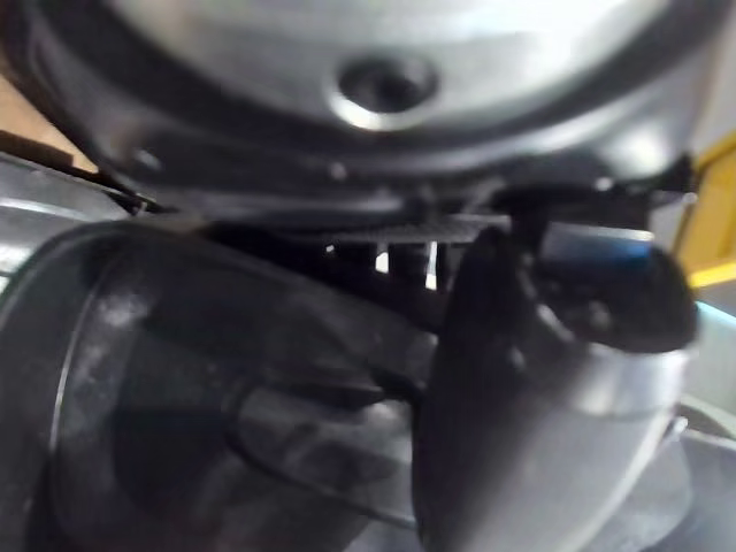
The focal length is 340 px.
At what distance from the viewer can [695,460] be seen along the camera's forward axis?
0.143 m

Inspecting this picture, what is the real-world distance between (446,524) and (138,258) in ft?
0.362

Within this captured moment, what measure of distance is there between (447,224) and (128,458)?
14.6cm

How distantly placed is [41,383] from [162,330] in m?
0.037

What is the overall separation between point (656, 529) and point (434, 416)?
0.159m

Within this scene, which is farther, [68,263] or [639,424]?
[68,263]

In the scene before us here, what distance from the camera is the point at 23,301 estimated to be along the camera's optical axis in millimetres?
95

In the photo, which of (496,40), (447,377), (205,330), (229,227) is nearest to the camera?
(496,40)

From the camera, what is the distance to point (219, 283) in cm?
10.9

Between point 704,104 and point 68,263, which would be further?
point 68,263

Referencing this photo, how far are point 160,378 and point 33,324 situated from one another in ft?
0.130

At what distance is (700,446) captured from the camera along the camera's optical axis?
0.139 m

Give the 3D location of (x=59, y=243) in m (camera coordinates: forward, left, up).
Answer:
(0.102, 0.098, 0.015)

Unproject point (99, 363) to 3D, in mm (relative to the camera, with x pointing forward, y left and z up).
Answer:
(119, 99, -25)

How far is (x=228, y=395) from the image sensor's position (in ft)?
0.406

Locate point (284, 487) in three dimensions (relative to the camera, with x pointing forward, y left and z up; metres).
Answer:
(0.126, 0.036, -0.071)

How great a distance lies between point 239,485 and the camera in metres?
0.130

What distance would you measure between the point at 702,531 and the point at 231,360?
0.738 feet

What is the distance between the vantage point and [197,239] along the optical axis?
0.094 metres

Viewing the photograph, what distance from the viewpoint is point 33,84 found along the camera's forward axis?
4.8 cm

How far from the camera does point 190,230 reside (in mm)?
94

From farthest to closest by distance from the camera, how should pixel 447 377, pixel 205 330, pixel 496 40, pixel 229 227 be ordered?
pixel 205 330 → pixel 229 227 → pixel 447 377 → pixel 496 40

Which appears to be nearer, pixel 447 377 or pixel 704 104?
pixel 704 104
